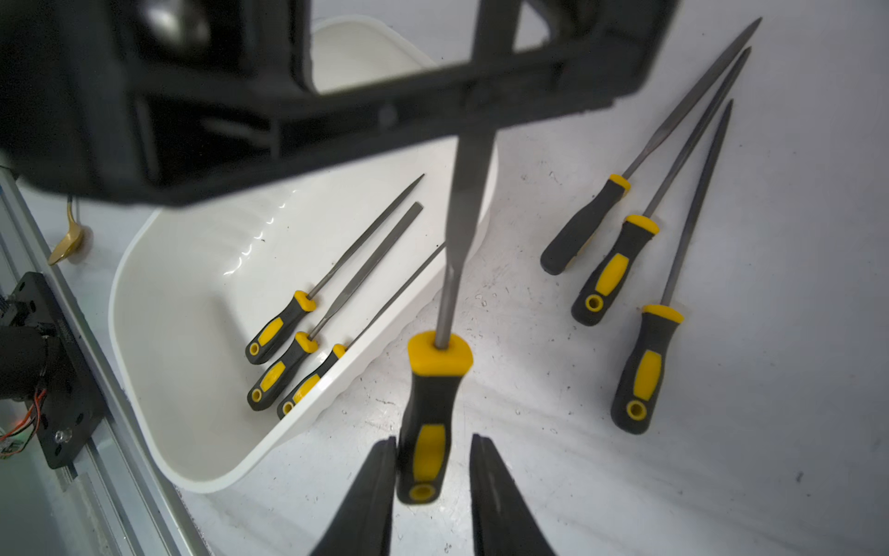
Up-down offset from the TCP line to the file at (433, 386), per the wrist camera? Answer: Target offset 0.028 m up.
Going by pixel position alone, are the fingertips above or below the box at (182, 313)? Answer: The fingertips appear below the box at (182, 313) in the frame.
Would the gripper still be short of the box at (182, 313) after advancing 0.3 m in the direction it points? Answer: No
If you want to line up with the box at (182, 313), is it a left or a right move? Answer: Easy: left.
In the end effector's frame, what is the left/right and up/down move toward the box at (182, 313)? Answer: Move 0.195 m left and 0.041 m down.
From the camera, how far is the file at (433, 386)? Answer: Roughly 0.082 m.
